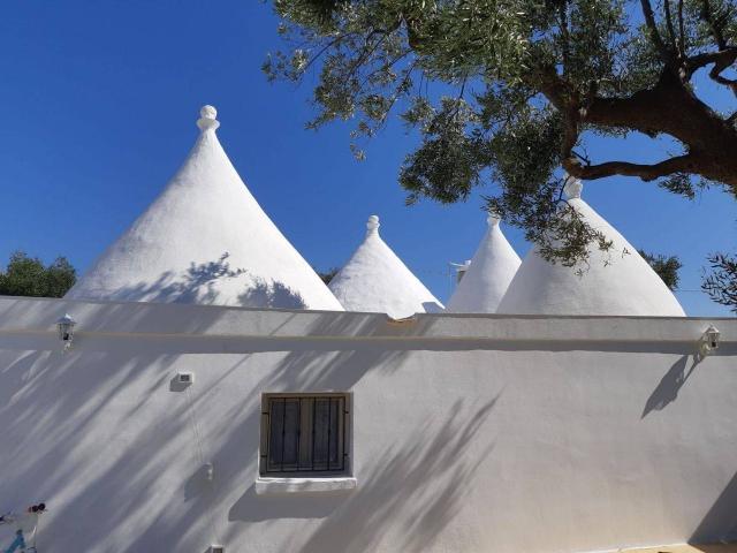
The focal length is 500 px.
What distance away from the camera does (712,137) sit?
15.0ft

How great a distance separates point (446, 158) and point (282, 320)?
404 cm

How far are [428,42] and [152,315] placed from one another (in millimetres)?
3920

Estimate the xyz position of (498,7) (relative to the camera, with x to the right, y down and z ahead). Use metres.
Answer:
(1.17, -2.43, 4.50)

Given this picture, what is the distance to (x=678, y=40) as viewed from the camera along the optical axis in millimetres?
6500

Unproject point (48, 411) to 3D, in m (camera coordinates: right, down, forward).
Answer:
(-3.13, 1.32, 4.86)

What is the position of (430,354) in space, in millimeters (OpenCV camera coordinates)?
(712, 899, 5746)

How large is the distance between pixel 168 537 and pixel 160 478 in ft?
1.86

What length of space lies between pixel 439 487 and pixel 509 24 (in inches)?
187

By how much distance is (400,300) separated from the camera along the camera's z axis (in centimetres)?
1237

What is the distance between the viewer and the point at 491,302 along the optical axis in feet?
42.6

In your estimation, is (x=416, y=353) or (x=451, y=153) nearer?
(x=416, y=353)

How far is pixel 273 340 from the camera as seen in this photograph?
212 inches

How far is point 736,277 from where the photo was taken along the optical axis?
4316 millimetres

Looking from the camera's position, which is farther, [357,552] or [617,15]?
[617,15]

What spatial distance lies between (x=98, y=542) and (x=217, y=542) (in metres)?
1.10

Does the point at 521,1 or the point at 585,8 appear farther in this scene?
the point at 585,8

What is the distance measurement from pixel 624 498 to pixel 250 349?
4.78 m

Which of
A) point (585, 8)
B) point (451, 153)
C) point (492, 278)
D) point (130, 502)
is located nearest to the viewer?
point (130, 502)

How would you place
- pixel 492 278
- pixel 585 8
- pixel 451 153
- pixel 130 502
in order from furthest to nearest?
pixel 492 278 → pixel 451 153 → pixel 585 8 → pixel 130 502

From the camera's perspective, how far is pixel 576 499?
5.84 meters

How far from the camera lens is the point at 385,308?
39.5ft

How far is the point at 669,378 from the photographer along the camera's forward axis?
632 cm
